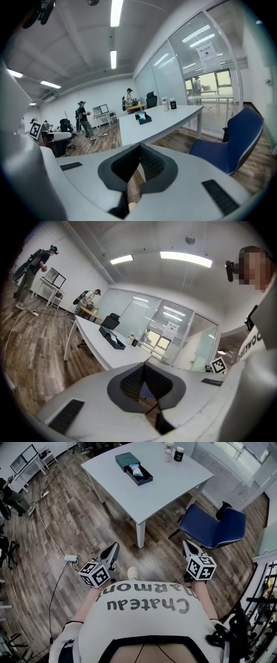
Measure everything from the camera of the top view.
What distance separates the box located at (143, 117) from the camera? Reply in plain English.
The box located at (143, 117) sits about 0.74 metres away.
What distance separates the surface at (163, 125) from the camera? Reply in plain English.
The surface at (163, 125) sits about 0.50 metres away.
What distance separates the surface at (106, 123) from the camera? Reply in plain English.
The surface at (106, 123) sits about 3.98 metres away.
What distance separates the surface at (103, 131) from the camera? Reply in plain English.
The surface at (103, 131) sits about 2.73 metres away.
